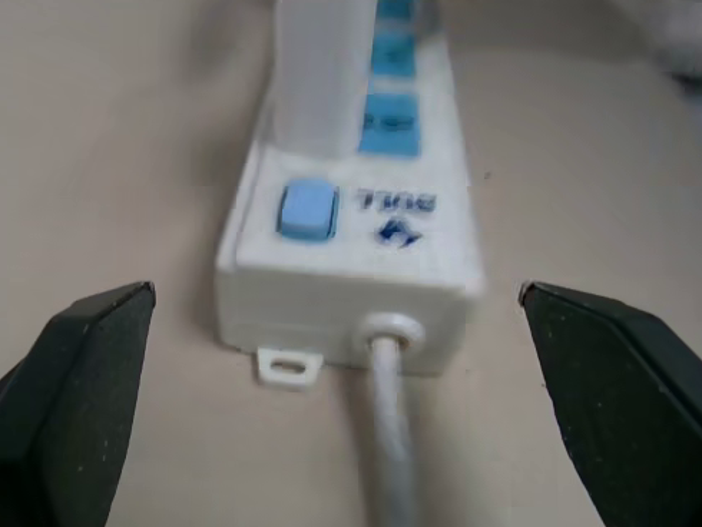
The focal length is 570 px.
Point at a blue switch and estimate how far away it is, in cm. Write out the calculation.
Location: (308, 205)
Edge pixels: (281, 205), (336, 213)
Apparent size = √((336 - 281)² + (213 - 205)²) = 56 px
True size ≈ 1.2 cm
Depth = focal length × true size / apparent size = 570 × 1.2 / 56 = 12.2 cm
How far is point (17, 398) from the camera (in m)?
0.06
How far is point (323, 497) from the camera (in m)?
0.12
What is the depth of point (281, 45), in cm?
12.7
